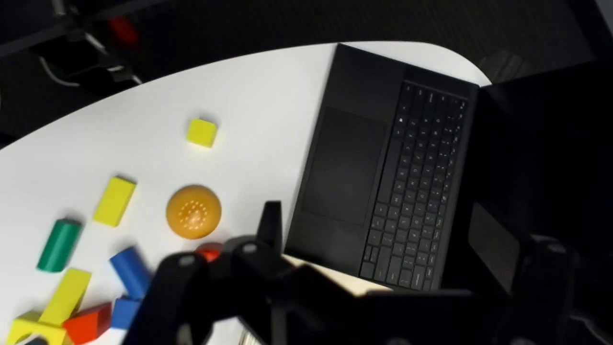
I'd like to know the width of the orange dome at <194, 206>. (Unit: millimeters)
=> Approx. 68 millimeters.
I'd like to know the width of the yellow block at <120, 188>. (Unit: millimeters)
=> Approx. 32 millimeters.
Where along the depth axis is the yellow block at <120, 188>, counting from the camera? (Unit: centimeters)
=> Approx. 44.7 centimeters.
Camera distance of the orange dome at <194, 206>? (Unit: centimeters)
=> Approx. 45.0 centimeters.
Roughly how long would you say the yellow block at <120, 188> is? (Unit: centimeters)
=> Approx. 5.9 centimeters.
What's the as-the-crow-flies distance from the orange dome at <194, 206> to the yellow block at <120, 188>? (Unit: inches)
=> Approx. 3.8 inches.
